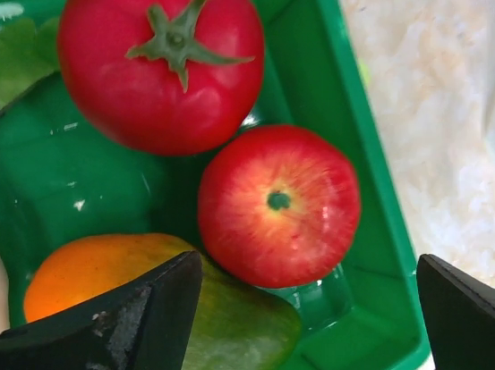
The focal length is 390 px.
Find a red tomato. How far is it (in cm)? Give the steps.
Location: (142, 49)
Opposite edges: (63, 77), (262, 77)
Span in the image = 262 − 63 = 199 px
Physical span ≈ 7.4 cm
Distance = focal length × physical span / span in the image = 390 × 7.4 / 199 = 14.5 cm
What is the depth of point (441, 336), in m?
0.121
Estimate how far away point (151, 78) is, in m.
0.137
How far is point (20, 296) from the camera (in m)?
0.178
